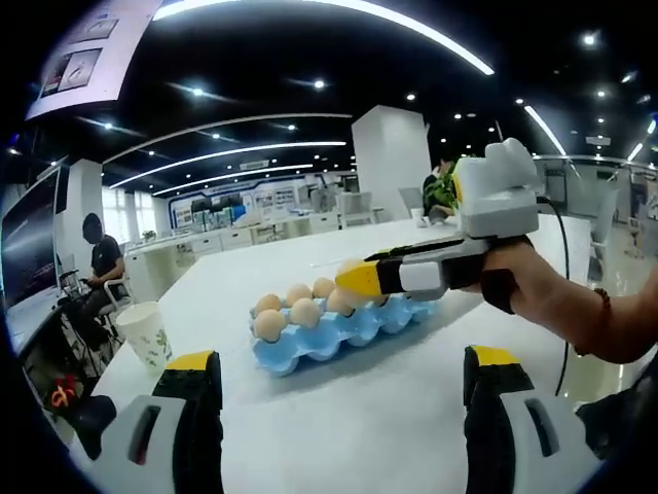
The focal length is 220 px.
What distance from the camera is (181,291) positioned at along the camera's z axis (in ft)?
1.584

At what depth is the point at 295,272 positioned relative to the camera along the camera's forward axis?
0.565 meters

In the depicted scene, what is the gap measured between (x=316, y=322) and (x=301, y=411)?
10.6 centimetres

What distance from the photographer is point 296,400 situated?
16.4 centimetres

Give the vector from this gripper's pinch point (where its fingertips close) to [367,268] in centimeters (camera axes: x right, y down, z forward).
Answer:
(2.6, -3.6, 5.1)

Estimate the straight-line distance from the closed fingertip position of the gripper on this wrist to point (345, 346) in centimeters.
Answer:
13.8

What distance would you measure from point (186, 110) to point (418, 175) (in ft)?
14.003

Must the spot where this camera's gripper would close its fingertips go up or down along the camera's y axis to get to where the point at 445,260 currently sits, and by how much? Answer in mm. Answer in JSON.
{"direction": "up", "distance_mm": 43}

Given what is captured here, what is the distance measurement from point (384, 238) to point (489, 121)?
5229mm

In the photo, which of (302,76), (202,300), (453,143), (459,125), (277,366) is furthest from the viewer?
(453,143)

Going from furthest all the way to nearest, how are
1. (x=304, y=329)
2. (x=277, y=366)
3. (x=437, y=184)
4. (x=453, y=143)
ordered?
(x=453, y=143), (x=437, y=184), (x=304, y=329), (x=277, y=366)

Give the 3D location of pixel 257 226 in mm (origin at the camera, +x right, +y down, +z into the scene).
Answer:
(-1067, -307, 2744)

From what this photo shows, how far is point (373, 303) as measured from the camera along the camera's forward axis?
268 millimetres

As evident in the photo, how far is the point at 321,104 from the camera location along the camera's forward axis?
3365 mm

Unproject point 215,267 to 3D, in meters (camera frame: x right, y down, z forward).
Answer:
(-0.462, 0.064, 0.728)

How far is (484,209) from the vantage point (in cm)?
12.6

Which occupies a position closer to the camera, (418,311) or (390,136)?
(418,311)

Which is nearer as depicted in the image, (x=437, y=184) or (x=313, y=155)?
(x=437, y=184)

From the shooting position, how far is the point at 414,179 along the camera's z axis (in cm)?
361.5

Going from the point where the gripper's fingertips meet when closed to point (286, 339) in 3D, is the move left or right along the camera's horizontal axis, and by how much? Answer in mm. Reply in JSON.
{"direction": "left", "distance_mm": 53}

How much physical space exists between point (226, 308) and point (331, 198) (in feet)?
11.548

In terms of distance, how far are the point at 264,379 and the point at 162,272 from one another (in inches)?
139.15

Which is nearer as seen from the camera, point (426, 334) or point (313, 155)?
point (426, 334)

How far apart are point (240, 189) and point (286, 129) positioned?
217.1cm

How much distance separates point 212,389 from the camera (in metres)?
0.068

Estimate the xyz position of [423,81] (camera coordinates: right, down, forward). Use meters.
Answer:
(1.383, -2.738, 2.561)

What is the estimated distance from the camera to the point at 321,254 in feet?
2.399
